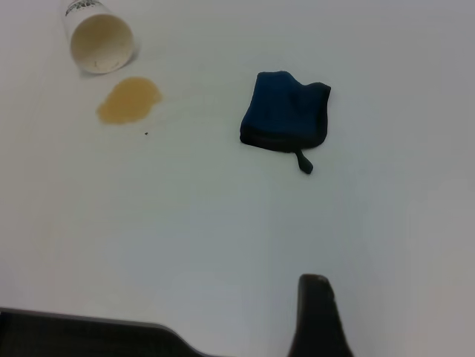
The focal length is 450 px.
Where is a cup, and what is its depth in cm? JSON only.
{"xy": [100, 36], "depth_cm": 62.1}
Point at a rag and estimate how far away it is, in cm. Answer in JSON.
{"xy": [286, 111], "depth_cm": 58.9}
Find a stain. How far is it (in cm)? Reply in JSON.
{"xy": [128, 100], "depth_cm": 62.0}
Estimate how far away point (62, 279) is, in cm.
48.8
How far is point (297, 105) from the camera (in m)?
0.594
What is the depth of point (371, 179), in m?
0.548
